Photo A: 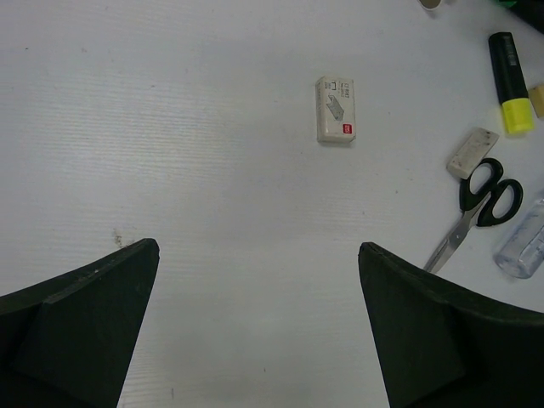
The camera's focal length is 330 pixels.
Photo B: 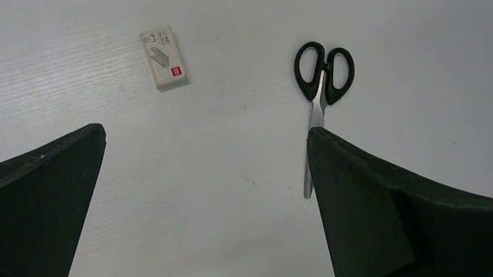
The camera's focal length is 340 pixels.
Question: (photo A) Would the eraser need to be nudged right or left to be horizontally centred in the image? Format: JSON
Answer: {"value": "left"}

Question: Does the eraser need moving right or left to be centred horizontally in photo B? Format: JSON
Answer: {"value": "right"}

